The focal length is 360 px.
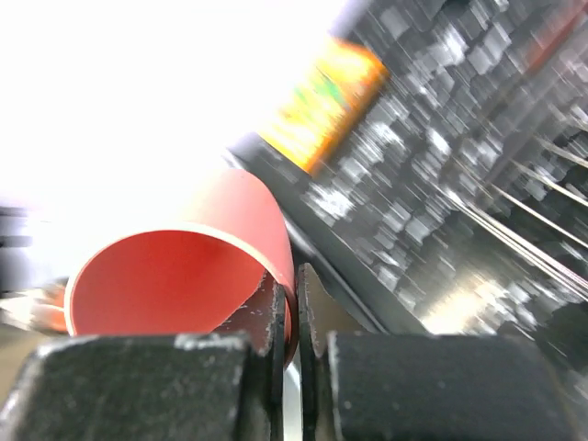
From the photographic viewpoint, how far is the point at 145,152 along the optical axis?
0.67 m

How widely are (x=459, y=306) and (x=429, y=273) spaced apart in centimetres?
4.9

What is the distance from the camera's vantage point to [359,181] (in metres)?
0.52

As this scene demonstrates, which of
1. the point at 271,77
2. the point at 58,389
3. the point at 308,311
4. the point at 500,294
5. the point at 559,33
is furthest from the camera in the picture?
the point at 271,77

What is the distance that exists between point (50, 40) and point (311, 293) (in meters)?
0.62

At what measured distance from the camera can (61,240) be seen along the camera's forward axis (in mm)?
379

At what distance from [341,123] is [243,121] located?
0.841 ft

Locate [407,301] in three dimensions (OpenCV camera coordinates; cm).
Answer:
(12.7, 8.9, 41.4)

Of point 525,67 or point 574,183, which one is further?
point 525,67

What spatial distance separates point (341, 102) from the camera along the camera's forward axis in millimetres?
563

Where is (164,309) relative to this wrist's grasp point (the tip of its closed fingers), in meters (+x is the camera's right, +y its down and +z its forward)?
(-0.057, 0.018, 0.009)

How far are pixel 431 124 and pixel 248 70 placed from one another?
0.37 meters

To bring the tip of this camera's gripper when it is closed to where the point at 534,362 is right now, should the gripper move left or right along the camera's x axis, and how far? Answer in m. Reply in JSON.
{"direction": "right", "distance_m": 0.023}

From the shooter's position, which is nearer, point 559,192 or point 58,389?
point 58,389

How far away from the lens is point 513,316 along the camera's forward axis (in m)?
0.34

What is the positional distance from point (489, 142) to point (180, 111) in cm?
51.4

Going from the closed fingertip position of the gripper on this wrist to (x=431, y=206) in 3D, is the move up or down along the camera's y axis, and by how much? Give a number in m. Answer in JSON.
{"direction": "up", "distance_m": 0.041}

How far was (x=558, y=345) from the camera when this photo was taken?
0.31m

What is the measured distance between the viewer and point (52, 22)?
506 mm

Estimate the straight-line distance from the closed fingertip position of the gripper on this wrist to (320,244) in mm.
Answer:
384

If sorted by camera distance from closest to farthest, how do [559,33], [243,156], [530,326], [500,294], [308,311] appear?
[308,311] → [530,326] → [500,294] → [559,33] → [243,156]

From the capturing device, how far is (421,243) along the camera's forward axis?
42.6 centimetres

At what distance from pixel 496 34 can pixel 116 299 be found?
526 millimetres

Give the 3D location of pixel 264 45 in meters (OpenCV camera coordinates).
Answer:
(-0.062, -0.329, 0.658)

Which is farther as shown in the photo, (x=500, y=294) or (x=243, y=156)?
(x=243, y=156)

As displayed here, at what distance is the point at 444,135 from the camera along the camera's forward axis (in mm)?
454

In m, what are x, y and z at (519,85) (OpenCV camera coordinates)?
(0.257, -0.160, 0.412)
